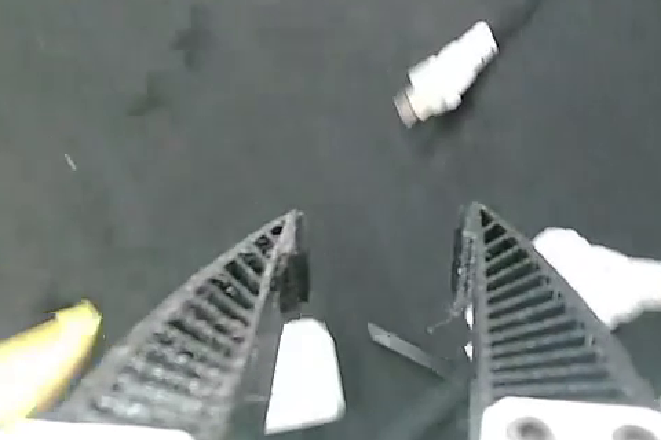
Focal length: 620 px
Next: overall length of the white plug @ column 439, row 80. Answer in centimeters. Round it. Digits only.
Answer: 5
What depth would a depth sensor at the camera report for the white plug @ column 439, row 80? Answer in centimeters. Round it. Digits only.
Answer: 27
